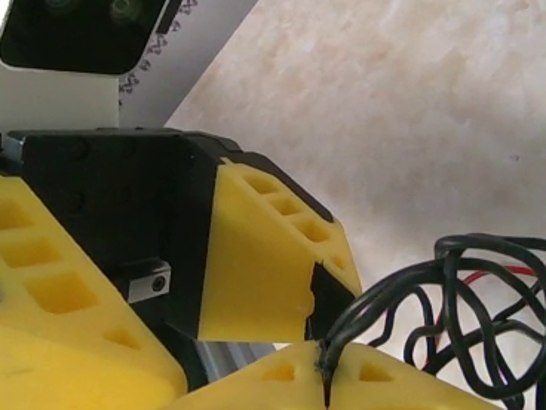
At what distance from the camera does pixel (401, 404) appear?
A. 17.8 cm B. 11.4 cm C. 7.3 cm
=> C
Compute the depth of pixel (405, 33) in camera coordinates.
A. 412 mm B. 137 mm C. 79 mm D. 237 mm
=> A
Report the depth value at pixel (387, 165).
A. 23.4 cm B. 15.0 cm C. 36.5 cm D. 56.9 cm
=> C
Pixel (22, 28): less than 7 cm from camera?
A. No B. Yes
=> A
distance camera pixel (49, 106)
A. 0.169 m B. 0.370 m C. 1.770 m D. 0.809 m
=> A
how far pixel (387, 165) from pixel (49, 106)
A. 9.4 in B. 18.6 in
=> A
